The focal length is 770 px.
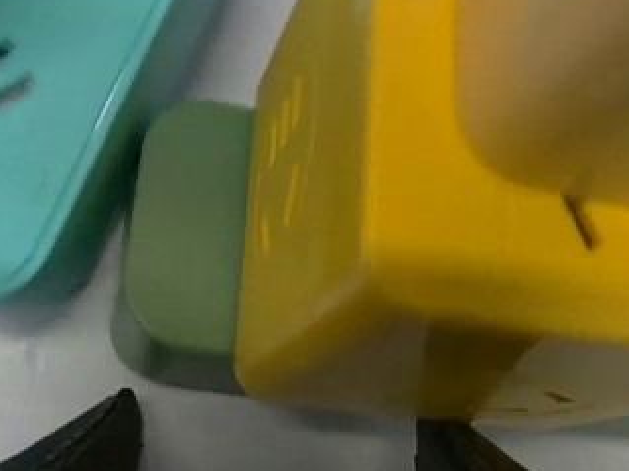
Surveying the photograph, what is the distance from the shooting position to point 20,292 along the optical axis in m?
0.12

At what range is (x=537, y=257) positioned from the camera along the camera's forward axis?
0.235 ft

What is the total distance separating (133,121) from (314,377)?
59 mm

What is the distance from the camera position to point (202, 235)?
0.12 metres

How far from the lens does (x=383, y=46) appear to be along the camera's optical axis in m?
0.07

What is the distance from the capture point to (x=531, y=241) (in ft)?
0.23

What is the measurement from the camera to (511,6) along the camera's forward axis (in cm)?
6.5

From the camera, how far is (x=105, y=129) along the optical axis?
123 mm

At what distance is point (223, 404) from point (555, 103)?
0.11 metres

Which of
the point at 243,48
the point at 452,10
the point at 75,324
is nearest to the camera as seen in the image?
the point at 452,10

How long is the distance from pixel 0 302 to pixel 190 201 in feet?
0.11

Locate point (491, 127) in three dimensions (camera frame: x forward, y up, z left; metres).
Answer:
(0.069, 0.009, -0.015)

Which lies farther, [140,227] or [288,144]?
[140,227]

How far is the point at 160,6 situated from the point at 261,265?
46 mm

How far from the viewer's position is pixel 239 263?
0.13 meters

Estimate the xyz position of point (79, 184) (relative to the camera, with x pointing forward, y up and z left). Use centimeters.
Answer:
(12.2, 0.8, 3.7)

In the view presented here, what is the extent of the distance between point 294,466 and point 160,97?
7.8 cm

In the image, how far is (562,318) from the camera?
7.2cm

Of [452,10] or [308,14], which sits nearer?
[452,10]

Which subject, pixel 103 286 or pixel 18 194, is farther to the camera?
pixel 103 286

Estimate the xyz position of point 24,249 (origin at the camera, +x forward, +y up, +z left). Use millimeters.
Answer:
(119, -2, 45)

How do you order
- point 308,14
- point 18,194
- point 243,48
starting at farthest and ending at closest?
point 243,48 > point 18,194 > point 308,14

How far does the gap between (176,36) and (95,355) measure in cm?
6.2
